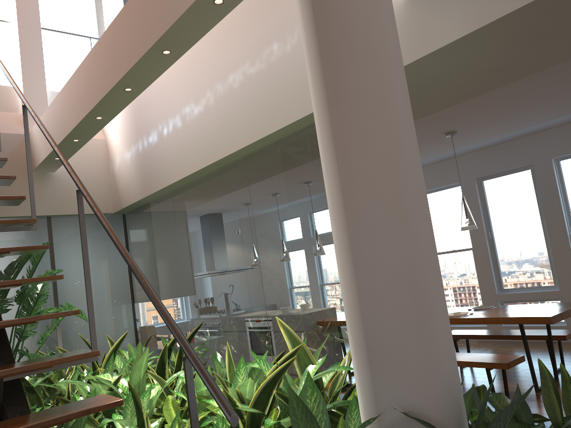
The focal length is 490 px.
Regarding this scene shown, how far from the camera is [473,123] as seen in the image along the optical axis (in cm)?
474

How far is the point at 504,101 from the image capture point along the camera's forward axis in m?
4.14

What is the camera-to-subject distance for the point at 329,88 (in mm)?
1596

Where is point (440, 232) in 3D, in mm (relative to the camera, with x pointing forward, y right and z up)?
(7779, 2434, -294)

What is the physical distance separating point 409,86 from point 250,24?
4.07 ft

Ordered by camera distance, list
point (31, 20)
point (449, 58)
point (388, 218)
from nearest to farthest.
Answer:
point (388, 218), point (449, 58), point (31, 20)

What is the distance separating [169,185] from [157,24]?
1858 mm

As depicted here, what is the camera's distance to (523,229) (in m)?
6.74

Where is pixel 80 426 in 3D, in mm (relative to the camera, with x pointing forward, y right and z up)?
(2009, -835, -862)

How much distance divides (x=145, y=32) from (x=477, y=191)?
5.70 meters

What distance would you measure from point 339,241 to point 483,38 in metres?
1.24

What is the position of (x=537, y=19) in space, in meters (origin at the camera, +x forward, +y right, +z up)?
(2.06, 1.05, 0.81)

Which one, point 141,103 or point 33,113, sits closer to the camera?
point 33,113

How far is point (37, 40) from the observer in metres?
5.18

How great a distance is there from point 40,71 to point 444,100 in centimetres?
420

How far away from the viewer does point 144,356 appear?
2.90 metres

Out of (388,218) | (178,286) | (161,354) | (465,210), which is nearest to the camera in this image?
(388,218)

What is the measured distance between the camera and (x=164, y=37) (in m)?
2.64

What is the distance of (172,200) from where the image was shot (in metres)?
4.56

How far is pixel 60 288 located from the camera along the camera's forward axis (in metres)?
4.92

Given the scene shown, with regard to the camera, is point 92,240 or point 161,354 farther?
point 92,240

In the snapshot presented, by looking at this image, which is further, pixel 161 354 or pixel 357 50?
pixel 161 354

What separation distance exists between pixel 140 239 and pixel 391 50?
406 centimetres
